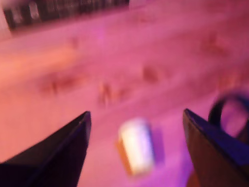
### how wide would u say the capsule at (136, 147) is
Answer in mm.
Somewhere near 30 mm.

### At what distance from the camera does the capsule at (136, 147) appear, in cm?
Its depth is about 22.5 cm.

